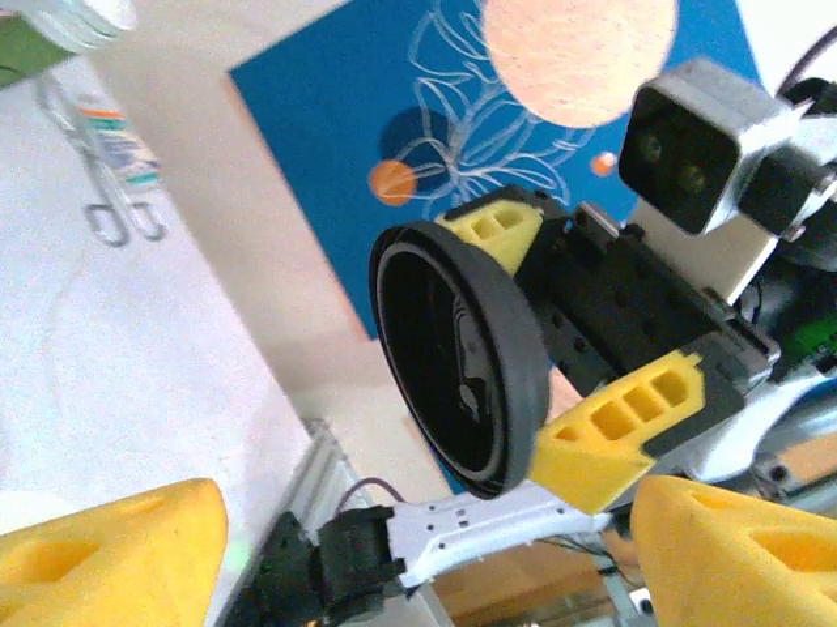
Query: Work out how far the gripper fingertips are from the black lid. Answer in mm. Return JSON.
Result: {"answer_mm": 87}
